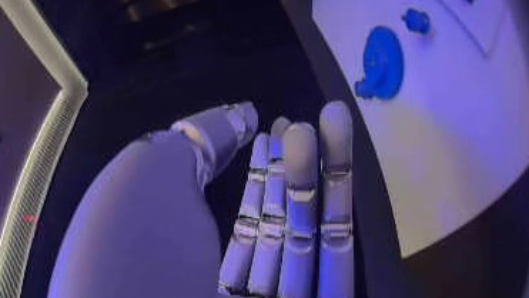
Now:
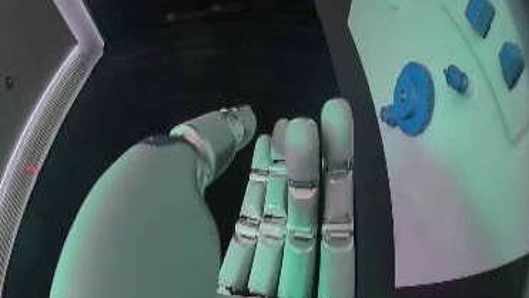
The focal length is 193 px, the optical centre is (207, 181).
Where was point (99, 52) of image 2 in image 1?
[83, 93]
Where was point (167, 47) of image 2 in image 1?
[148, 76]
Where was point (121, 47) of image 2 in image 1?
[105, 84]
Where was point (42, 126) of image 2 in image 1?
[36, 174]
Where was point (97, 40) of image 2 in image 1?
[80, 82]
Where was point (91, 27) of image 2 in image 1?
[73, 70]
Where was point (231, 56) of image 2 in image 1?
[211, 72]
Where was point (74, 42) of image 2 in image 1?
[58, 87]
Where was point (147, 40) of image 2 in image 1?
[128, 73]
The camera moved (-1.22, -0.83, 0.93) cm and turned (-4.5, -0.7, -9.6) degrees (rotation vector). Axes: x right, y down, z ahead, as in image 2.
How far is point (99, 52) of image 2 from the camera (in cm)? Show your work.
Same point in image 1: (83, 93)
Lens distortion: too large to triangulate
Depth by eye: about 136.0 cm
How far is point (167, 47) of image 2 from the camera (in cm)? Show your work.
Same point in image 1: (148, 76)
Lens distortion: too large to triangulate
Depth by eye: about 112.4 cm
